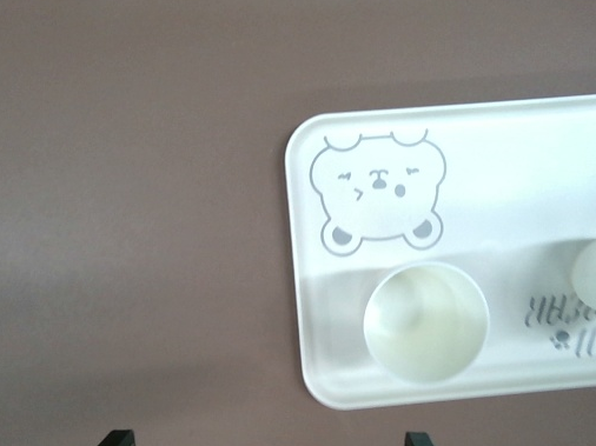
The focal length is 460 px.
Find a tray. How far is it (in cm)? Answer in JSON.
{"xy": [495, 190], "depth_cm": 34.8}
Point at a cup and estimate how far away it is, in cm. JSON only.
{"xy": [426, 319], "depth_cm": 35.7}
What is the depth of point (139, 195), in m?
0.344
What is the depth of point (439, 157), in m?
0.344
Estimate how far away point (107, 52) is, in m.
0.332
